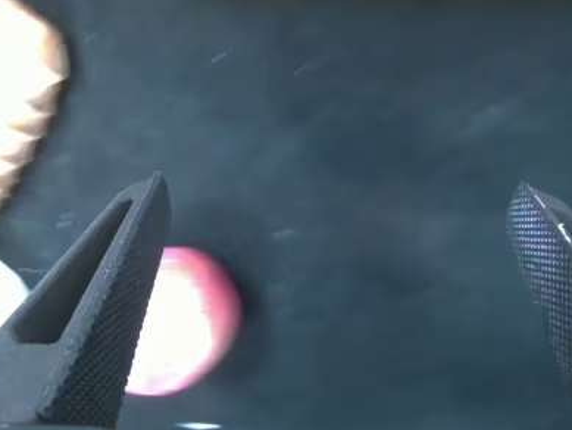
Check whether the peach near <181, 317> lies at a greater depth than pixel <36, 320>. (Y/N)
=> Y.
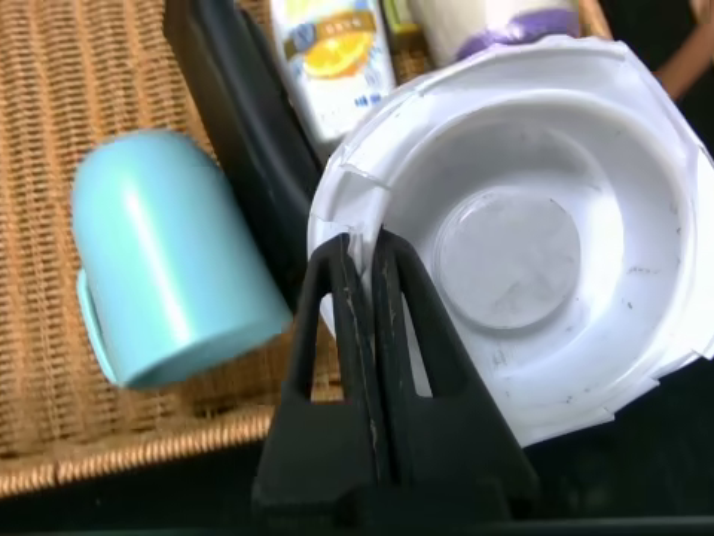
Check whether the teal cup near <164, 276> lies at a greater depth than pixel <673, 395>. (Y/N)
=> N.
